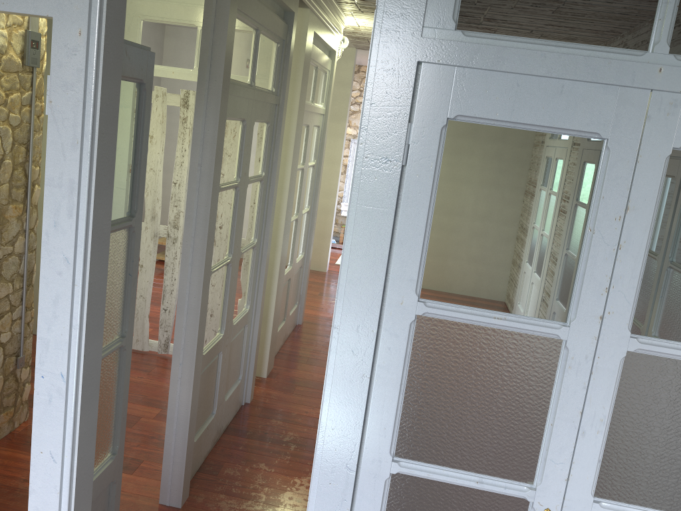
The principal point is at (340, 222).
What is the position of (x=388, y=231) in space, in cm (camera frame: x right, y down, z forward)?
(11, 2, 142)

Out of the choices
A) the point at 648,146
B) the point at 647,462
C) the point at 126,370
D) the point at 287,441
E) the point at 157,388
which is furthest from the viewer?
the point at 157,388

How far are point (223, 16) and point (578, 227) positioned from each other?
187 centimetres

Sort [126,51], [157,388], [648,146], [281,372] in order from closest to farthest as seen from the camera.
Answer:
[648,146], [126,51], [157,388], [281,372]

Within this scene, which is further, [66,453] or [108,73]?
[66,453]

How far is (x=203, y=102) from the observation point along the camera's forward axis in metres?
2.67

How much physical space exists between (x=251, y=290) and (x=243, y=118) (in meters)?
1.25

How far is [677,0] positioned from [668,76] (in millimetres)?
164

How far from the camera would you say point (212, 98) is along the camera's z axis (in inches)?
105

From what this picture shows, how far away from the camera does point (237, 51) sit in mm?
6401

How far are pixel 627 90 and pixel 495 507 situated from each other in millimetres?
1073

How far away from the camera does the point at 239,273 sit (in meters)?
7.44

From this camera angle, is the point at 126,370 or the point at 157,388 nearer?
the point at 126,370

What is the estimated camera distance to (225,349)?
3503mm

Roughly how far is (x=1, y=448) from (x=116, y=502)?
151cm

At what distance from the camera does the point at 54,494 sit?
1.67 metres

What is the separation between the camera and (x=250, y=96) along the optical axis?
10.4 ft

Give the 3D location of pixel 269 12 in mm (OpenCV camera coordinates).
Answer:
(-397, -1173, 3298)

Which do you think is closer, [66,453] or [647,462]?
[647,462]

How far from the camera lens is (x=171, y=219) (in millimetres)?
4551

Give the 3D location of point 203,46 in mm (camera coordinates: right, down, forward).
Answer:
(-611, -785, 2632)

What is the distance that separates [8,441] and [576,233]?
11.0ft

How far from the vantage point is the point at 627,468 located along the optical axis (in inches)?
57.1
